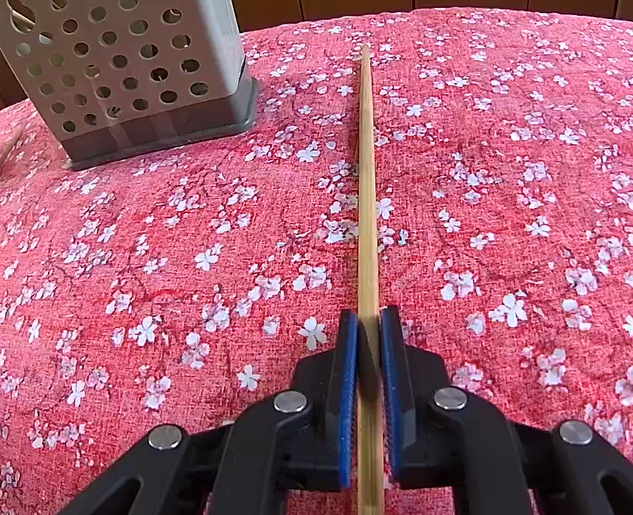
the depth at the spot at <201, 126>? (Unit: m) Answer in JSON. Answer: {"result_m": 0.21}
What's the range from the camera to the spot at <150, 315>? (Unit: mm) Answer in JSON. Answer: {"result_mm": 147}
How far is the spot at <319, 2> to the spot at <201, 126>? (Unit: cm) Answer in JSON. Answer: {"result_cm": 120}
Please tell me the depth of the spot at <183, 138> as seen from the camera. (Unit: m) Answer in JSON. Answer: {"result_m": 0.21}
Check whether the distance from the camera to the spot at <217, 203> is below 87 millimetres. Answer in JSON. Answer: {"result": false}
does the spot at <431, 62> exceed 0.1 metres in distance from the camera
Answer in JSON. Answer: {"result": true}
